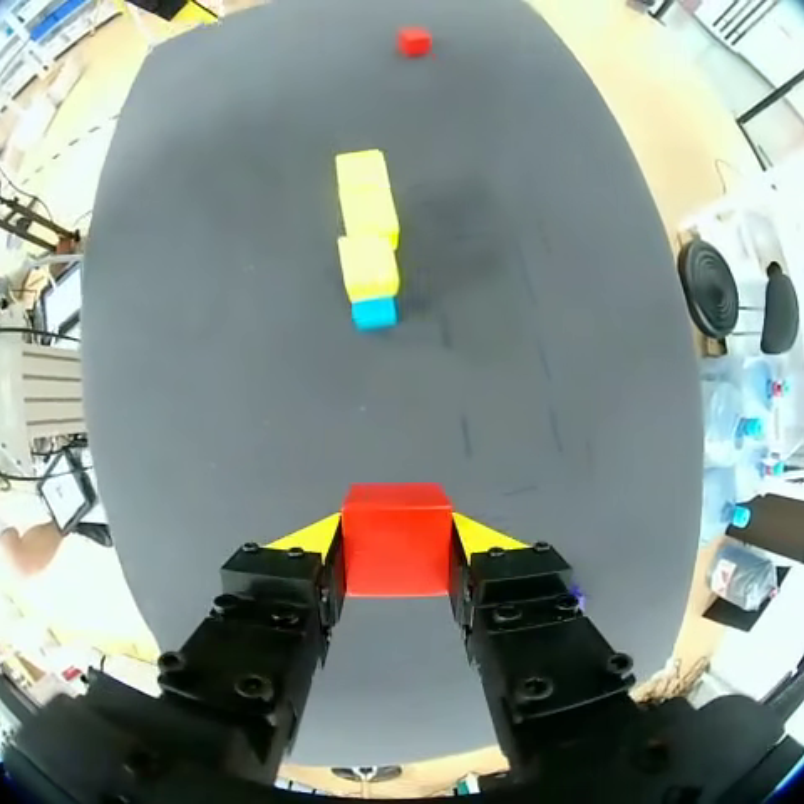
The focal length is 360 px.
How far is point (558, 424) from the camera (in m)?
0.293
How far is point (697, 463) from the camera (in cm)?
30.4
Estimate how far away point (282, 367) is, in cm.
27.8
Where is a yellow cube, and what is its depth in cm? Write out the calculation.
Position in the image: (367, 258)
Edges: (341, 270), (394, 261)
Span in pixels = sqrt((394 - 341)^2 + (270 - 261)^2) = 54 px
Real span ≈ 3.1 cm
Depth = focal length * real span / span in pixels = 360 * 3.1 / 54 = 20.7 cm
